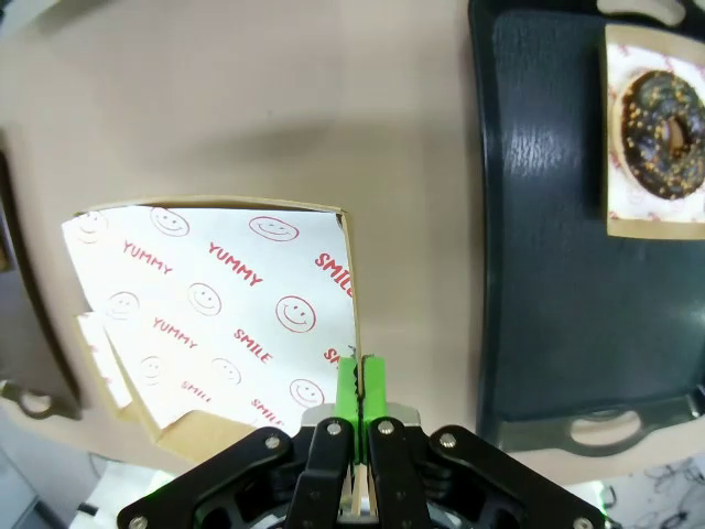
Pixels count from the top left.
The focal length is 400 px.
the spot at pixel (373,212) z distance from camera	11.5 inches.
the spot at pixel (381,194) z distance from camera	11.2 inches.
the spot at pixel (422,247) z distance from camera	11.7 inches.
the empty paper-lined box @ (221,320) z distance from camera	6.3 inches.
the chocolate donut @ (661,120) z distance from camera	7.8 inches.
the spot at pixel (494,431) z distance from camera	13.4 inches.
